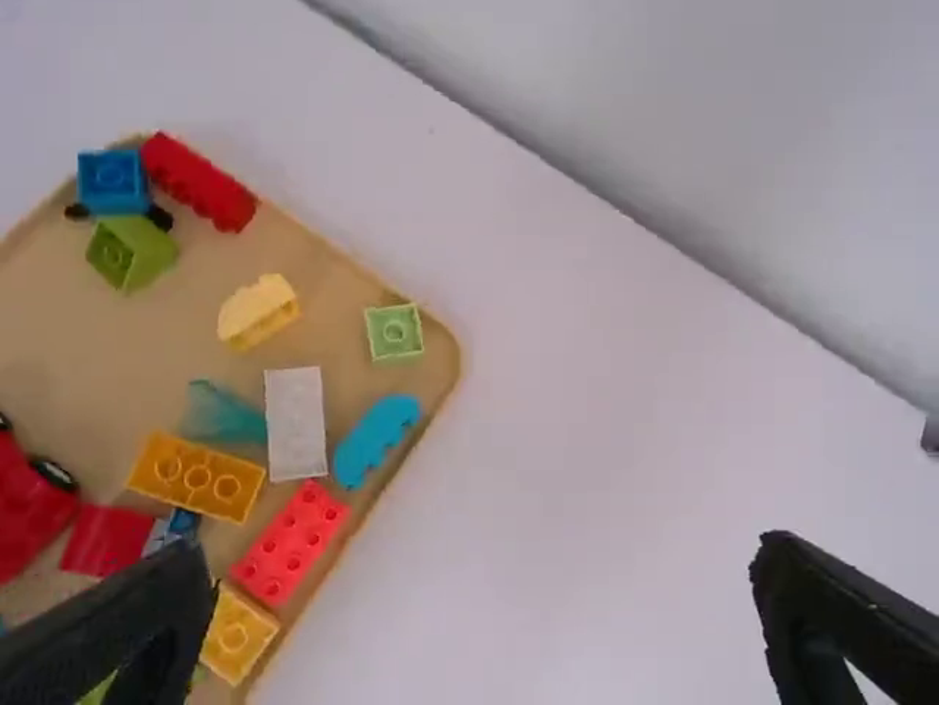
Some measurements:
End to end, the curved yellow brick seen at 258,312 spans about 4.9 centimeters.
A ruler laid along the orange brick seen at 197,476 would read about 6.5 centimeters.
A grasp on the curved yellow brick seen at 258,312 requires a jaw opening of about 3.3 centimeters.
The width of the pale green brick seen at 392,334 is 3.3 centimeters.
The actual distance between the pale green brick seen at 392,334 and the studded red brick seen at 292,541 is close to 13.1 centimeters.
